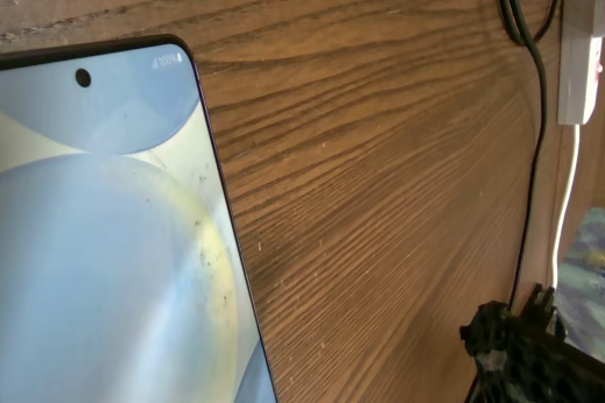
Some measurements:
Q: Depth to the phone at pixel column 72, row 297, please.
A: 8.6 cm
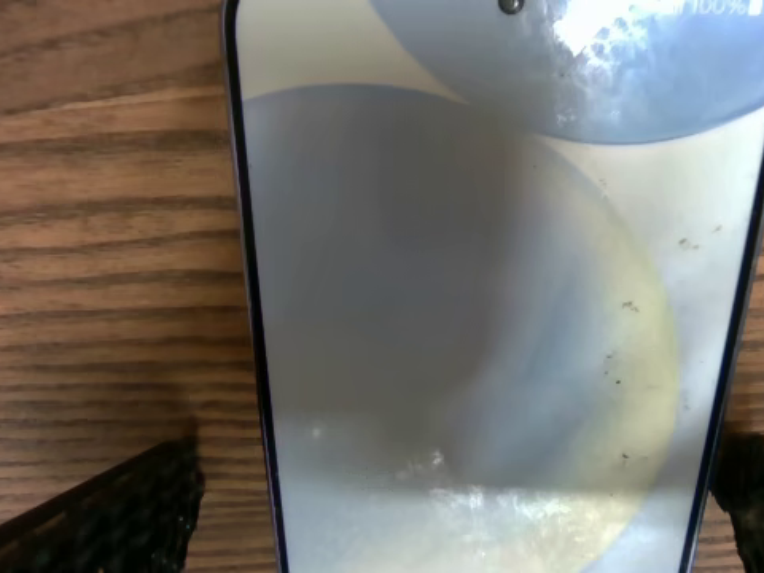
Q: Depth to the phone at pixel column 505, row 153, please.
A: 7.3 cm
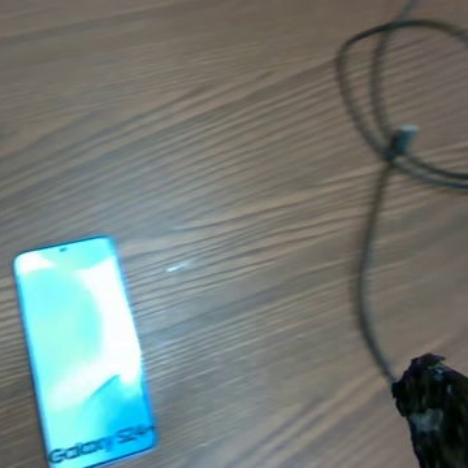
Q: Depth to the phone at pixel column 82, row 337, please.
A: 30.5 cm
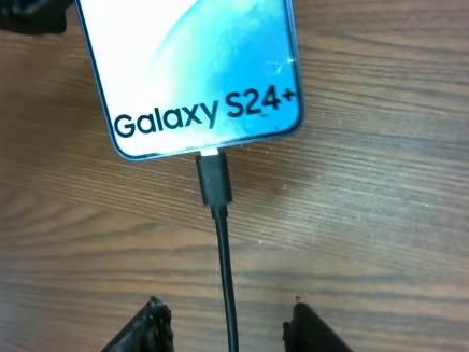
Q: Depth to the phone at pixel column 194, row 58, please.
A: 11.8 cm
